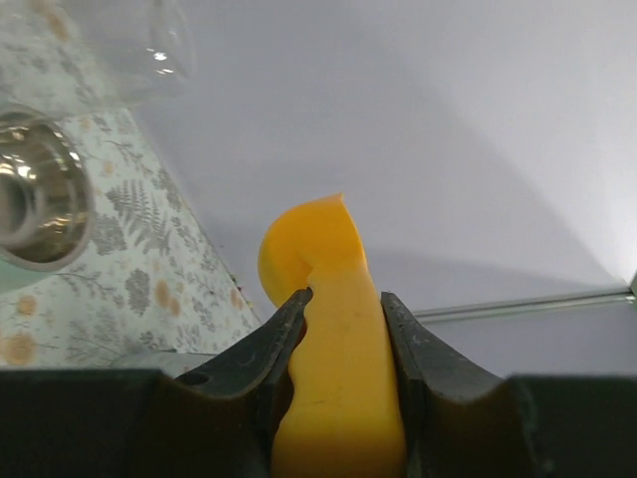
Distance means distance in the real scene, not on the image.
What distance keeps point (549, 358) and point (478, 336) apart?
0.17 m

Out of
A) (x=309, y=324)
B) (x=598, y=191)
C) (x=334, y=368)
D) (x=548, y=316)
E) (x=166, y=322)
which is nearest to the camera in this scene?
(x=334, y=368)

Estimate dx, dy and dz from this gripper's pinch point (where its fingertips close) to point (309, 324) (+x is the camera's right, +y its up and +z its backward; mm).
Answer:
(-12, -2, 37)

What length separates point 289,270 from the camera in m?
0.18

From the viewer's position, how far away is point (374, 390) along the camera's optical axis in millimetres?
80

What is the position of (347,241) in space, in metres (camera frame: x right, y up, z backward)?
(0.012, -0.001, -0.174)

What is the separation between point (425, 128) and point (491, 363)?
63.7cm

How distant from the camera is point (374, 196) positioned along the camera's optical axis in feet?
2.56

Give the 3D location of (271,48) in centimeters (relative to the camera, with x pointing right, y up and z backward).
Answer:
(-6.0, 24.9, -56.6)

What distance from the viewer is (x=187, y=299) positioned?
71.8 centimetres

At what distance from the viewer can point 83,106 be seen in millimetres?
521

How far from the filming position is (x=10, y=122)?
1.157 ft

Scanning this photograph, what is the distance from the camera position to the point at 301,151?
0.70 m

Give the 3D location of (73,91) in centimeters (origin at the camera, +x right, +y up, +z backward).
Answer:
(-27.7, 16.8, -50.7)

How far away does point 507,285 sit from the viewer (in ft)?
3.33

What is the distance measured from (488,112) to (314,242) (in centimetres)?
56.0

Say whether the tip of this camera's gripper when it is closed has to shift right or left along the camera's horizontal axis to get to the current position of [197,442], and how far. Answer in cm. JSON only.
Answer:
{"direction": "left", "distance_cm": 2.3}

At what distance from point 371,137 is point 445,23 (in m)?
0.20

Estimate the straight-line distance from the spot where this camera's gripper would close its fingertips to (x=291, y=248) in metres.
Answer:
0.04

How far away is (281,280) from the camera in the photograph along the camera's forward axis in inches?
7.06

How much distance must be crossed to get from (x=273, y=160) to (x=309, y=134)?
7.9cm

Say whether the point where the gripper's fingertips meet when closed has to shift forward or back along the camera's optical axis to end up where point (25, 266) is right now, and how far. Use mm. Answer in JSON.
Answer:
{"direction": "forward", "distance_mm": 196}

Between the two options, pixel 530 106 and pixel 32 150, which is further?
pixel 530 106

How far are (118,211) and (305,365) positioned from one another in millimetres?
539

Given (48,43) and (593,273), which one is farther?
(593,273)

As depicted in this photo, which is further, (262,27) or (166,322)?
(166,322)

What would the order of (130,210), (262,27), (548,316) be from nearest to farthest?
1. (262,27)
2. (130,210)
3. (548,316)
